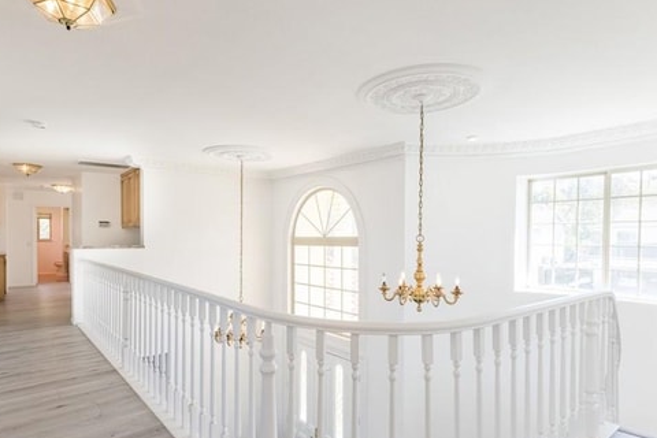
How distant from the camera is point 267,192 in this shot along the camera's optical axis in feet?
22.8

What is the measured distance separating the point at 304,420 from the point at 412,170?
11.2 ft

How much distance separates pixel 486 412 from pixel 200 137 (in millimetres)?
4499

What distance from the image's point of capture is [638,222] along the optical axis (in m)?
4.18

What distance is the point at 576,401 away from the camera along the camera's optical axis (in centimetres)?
239

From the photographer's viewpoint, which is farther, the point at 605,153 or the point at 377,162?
the point at 377,162

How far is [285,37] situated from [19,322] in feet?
18.1

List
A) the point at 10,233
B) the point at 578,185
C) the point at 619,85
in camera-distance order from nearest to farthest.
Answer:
the point at 619,85 < the point at 578,185 < the point at 10,233

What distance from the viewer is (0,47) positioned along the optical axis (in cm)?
231

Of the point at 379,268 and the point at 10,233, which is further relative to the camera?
the point at 10,233

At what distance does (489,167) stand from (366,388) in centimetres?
306

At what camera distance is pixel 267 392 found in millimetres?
1620

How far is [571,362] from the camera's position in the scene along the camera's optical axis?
7.72 ft

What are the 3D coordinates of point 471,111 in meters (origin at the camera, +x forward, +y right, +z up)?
(3.64, 1.23, 0.92)

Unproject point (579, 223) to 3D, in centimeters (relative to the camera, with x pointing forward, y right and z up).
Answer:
(461, 277, -7)

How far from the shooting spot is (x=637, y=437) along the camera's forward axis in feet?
8.29

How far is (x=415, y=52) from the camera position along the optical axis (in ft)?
8.20

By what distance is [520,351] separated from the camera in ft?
13.5

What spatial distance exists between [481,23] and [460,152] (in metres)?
2.87

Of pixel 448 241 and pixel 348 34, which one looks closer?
pixel 348 34

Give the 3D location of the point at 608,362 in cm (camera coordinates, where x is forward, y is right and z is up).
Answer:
(273, 187, -97)

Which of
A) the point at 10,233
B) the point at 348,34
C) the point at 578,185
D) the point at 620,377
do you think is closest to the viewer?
the point at 348,34

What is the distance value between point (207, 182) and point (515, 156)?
4.34 metres
